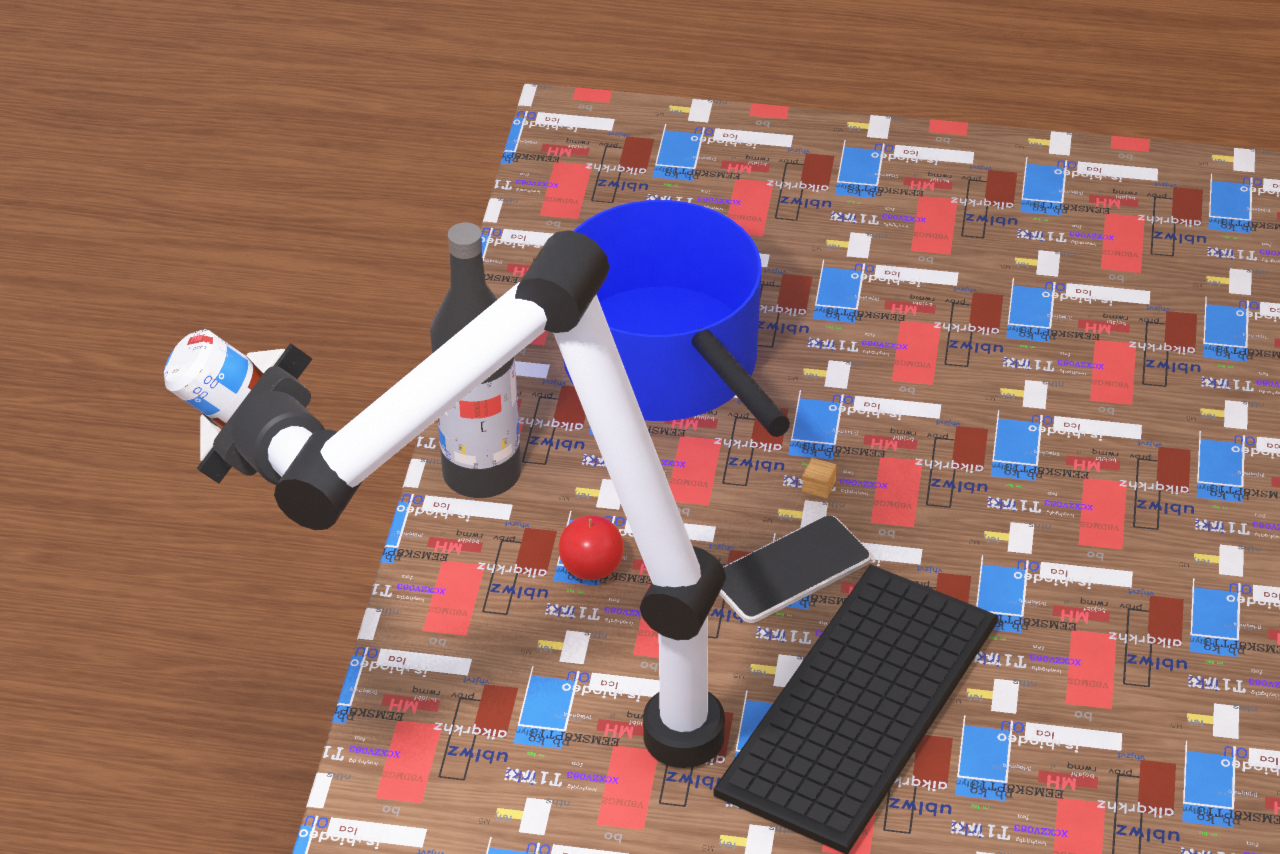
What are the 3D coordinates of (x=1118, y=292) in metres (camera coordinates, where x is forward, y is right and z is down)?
(3.078, 0.486, -0.137)

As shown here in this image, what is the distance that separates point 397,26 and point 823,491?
2.007 metres

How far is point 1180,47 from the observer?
4.614 m

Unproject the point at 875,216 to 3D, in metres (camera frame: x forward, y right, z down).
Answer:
(3.166, 0.246, -0.220)

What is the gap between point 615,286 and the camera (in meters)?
3.073

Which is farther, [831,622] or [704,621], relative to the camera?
[831,622]

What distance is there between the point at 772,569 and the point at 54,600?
1356mm

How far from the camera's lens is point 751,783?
261.9cm

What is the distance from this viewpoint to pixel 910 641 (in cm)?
272.7

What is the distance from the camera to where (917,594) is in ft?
9.079

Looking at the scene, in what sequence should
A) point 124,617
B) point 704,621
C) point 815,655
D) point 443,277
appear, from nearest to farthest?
point 704,621, point 815,655, point 124,617, point 443,277

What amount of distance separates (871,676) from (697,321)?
19.79 inches

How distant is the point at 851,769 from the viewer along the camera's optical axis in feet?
8.609

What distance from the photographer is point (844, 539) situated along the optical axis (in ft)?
9.281

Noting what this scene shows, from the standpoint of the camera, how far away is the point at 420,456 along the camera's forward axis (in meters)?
2.926

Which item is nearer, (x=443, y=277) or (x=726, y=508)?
(x=726, y=508)

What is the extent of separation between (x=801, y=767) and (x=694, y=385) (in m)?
0.459
